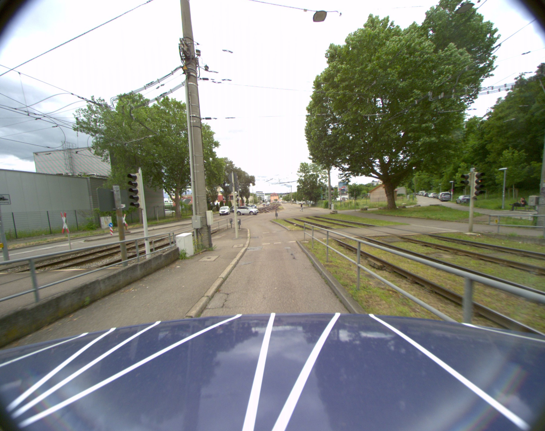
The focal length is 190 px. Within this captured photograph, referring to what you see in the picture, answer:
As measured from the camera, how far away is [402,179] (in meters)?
25.1

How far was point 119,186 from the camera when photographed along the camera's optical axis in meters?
28.1

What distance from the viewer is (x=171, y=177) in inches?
1341

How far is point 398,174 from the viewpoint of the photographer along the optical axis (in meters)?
24.1

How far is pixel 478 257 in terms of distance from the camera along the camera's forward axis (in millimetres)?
6303

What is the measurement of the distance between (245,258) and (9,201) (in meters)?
11.7

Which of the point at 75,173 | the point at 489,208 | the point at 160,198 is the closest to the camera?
the point at 489,208

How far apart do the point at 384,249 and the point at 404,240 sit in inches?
79.5

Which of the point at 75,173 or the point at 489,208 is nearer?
the point at 489,208

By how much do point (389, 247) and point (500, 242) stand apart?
4.81m

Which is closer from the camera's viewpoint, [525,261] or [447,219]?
[525,261]

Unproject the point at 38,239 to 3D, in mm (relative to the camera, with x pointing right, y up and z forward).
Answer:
(-23127, -2106, 18828)

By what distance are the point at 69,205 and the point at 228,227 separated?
74.5 feet

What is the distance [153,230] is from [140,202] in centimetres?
1498

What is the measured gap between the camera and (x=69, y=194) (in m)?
25.0

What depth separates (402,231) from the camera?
11.4 meters

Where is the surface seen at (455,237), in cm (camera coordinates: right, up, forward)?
(885, -99, 933)

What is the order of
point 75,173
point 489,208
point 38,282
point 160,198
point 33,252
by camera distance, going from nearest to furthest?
1. point 38,282
2. point 33,252
3. point 489,208
4. point 75,173
5. point 160,198

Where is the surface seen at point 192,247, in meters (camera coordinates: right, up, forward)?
(-3.23, -1.19, 7.63)

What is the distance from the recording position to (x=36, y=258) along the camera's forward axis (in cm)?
1135

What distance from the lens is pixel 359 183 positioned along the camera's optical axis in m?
75.8

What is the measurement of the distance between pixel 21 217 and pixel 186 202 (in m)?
30.3

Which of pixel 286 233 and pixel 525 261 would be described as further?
pixel 286 233
